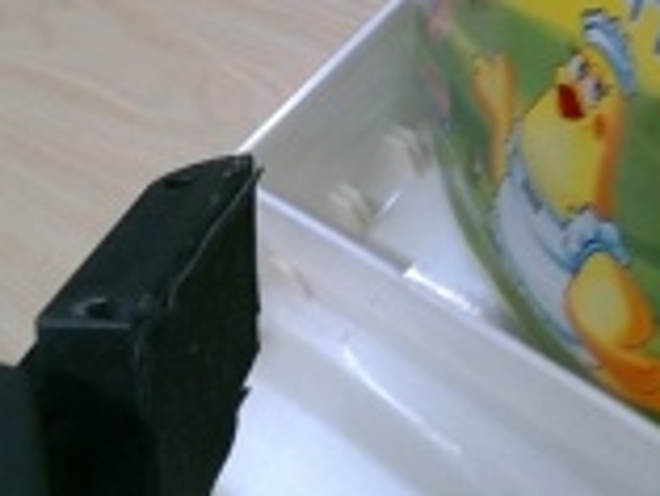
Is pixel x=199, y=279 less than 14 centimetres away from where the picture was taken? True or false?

True.

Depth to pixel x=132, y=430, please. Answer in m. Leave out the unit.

0.072

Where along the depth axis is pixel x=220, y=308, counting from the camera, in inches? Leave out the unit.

3.4

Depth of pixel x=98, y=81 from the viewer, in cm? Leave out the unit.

36.0

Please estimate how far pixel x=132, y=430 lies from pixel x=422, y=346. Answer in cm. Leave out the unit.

15.9

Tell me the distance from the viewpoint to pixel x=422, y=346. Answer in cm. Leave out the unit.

22.6

